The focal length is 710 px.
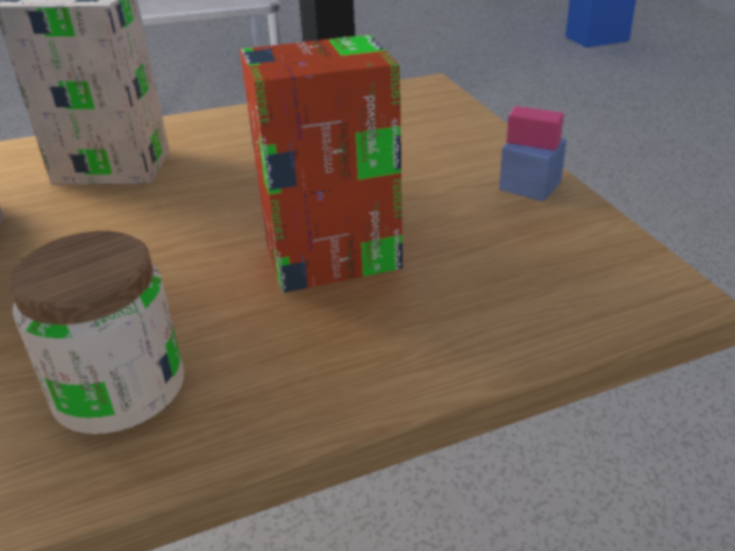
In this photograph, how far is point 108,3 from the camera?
592mm

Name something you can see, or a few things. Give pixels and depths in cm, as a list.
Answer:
- box [327, 157]: 48.3 cm
- jar [97, 329]: 38.9 cm
- block [535, 128]: 61.0 cm

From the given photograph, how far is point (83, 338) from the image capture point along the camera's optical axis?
0.39 meters

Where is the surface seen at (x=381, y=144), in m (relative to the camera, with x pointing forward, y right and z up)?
(0.489, 0.010, 0.091)

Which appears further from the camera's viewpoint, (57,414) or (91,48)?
(91,48)

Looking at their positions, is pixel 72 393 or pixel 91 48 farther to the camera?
pixel 91 48

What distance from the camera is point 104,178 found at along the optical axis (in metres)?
0.68

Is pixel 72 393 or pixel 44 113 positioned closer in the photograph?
pixel 72 393

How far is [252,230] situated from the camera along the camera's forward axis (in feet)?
2.00

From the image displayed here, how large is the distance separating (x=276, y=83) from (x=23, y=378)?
249mm

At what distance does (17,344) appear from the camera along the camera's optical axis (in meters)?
0.51

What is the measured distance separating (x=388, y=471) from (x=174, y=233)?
0.77 metres

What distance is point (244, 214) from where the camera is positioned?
63.3 cm

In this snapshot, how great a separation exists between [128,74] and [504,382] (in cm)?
42.0

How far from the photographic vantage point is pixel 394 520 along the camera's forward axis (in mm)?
1175

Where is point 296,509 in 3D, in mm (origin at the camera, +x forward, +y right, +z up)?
(1203, -115, -384)

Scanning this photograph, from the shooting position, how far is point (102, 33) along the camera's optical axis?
0.60m

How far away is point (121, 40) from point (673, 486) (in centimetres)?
108.7
